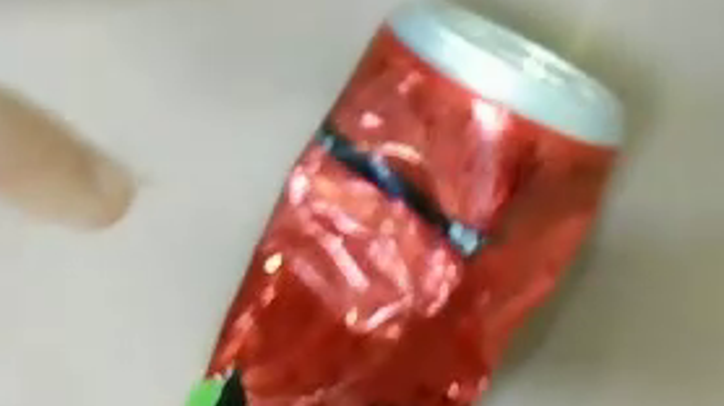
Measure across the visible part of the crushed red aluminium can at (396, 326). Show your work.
True size ~ 5.1 cm
Edges: (262, 243), (487, 383)
Size in the image = sqrt((487 - 262)**2 + (383 - 243)**2) = 265 px
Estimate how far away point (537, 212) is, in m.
0.17
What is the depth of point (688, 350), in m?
0.20
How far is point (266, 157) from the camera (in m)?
0.21
